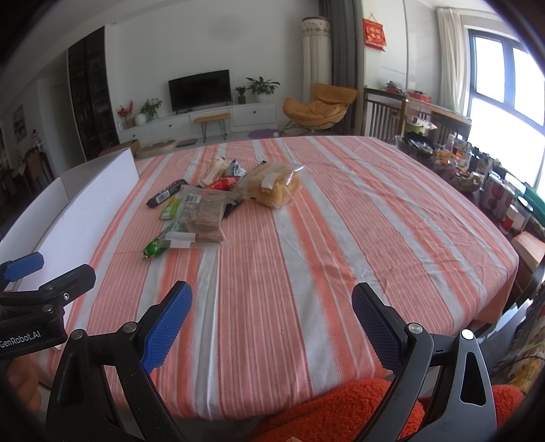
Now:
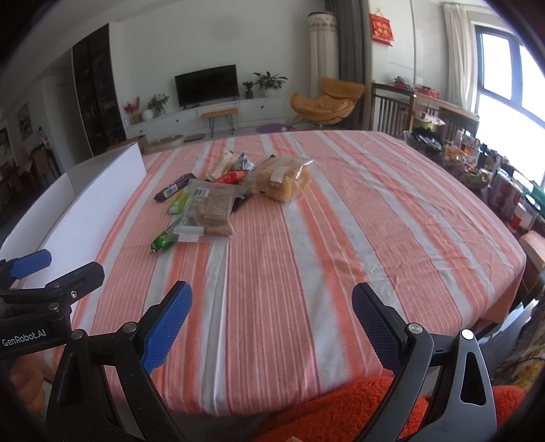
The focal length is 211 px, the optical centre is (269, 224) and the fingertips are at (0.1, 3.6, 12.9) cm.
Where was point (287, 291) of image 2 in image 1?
[278, 296]
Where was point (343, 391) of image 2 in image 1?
[335, 394]
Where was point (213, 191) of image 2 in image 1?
[204, 197]
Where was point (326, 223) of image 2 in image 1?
[317, 229]
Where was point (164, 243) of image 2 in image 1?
[156, 249]
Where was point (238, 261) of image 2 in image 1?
[229, 266]
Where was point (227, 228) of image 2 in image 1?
[218, 234]
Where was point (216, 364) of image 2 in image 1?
[208, 369]
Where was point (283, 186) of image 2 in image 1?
[273, 192]
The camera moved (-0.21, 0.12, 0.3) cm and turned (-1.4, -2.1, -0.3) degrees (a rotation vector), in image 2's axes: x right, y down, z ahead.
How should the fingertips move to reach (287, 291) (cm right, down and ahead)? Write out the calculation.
Same point in image 1: (278, 296)
Lens distortion: small
Without the rotation = (278, 296) rotated by (1.4, 2.1, 0.3) degrees = (285, 291)
Disparity in x = 285 - 287 = -2 px, too small to triangulate
Depth by eye ≈ 22.0 cm
Right of the camera ≈ 2.0 cm
Down from the camera ≈ 7.3 cm
From the fingertips = (right, down, depth) - fingertips = (2.0, 7.3, 22.0) - (0.1, 3.6, 12.9) = (1.9, 3.7, 9.1) cm
If I closed now, would that point be between the fingertips? no
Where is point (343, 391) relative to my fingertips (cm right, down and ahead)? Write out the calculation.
Same point in image 1: (335, 394)
Lens distortion: too large to triangulate
Depth by eye ≈ 11.9 cm
Right of the camera ≈ 5.8 cm
Down from the camera ≈ 13.2 cm
From the fingertips = (right, down, depth) - fingertips = (5.8, 13.2, 11.9) - (0.1, 3.6, 12.9) = (5.7, 9.6, -1.0) cm
If I closed now, would that point be between the fingertips? no
